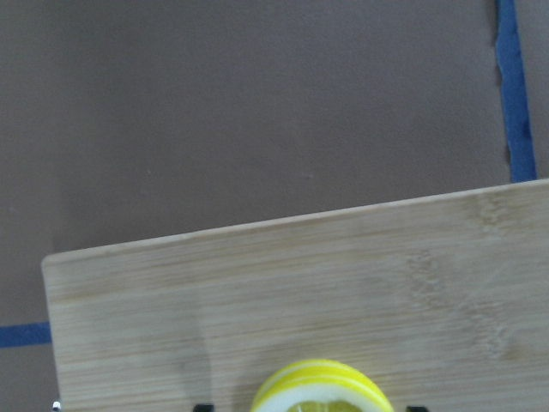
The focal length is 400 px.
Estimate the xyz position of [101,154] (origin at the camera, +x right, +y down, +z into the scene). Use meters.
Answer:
(-0.080, -0.023, 0.183)

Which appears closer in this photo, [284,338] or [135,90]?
[284,338]

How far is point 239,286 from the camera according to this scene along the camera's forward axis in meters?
0.159

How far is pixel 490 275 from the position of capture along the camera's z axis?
150 mm

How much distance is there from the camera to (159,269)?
0.532 feet

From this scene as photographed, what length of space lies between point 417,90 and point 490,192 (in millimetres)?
52

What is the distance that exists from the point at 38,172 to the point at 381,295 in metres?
0.164

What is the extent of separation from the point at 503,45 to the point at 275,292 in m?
0.139

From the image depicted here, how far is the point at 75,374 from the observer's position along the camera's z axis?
0.165 metres

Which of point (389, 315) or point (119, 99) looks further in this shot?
point (119, 99)

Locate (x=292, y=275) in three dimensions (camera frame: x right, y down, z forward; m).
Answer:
(0.007, 0.028, 0.157)

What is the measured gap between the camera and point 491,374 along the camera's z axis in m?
0.150

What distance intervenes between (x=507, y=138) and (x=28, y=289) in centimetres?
22.5

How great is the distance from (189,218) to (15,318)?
98 mm

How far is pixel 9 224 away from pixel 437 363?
0.650 feet

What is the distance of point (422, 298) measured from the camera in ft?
0.499

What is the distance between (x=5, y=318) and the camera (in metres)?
0.188

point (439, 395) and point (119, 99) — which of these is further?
point (119, 99)

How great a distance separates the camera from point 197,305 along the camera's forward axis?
0.526ft

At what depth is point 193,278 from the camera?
161mm

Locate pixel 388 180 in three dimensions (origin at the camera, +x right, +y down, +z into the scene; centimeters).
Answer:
(4.8, -1.0, 17.0)
